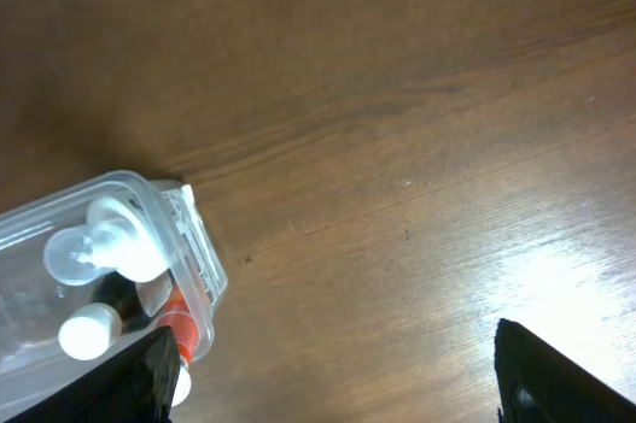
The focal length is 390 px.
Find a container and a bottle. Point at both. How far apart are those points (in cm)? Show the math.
Container: at (6, 304), depth ≈ 35.6 cm
Bottle: at (124, 307), depth ≈ 27.0 cm
Gap in the image plane ≈ 15.4 cm
Depth gap = 35.6 − 27.0 = 8.6 cm
Total distance = √(gap in the image plane² + depth gap²) = √(15.4² + 8.6²) = 17.6 cm
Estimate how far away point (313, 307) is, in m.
0.355
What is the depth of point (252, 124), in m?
0.333
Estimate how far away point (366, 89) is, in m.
0.329
